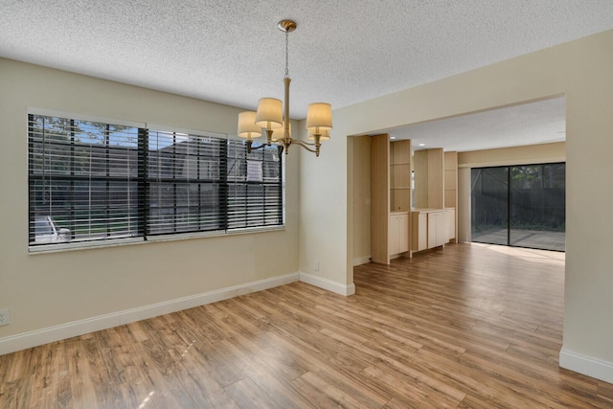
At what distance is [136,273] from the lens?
10.6ft

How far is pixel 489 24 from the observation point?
2051mm

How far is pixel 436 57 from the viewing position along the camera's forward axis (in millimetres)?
2547

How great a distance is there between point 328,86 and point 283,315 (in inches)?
102

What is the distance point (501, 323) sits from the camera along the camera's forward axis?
314 centimetres

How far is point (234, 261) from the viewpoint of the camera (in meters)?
3.99

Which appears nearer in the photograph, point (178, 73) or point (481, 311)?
point (178, 73)

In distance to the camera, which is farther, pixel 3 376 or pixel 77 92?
pixel 77 92

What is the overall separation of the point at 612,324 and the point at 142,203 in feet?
14.0

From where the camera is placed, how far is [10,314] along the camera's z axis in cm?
259

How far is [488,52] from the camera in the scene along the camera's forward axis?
2441 millimetres

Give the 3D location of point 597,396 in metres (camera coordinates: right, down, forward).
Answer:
(1.93, 1.27, 1.99)

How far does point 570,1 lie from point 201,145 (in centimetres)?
350

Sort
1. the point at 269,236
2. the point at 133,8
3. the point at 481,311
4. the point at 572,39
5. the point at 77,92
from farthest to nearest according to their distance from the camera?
the point at 269,236 > the point at 481,311 > the point at 77,92 > the point at 572,39 > the point at 133,8

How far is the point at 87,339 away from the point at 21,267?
866mm

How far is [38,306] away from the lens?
2.72 meters

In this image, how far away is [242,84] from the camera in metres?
3.20

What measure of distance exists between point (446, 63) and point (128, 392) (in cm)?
360

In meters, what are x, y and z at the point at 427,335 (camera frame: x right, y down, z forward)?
(1.16, 1.26, 2.86)

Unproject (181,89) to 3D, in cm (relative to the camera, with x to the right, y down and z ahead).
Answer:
(-140, -129, 335)

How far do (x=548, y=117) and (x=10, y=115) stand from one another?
21.1 ft

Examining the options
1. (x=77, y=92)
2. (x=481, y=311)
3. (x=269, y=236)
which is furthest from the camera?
(x=269, y=236)
